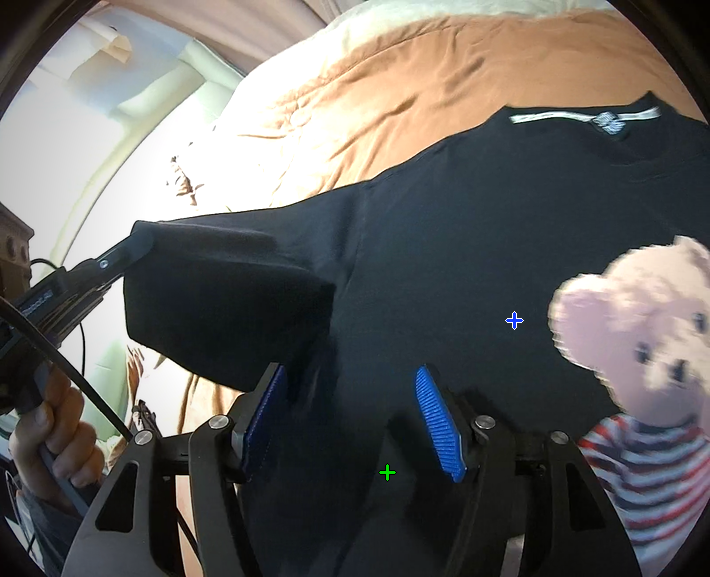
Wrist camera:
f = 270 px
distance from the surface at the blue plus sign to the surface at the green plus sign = 10.4 centimeters
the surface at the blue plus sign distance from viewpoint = 12.7 centimeters
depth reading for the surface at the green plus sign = 12.7 centimeters
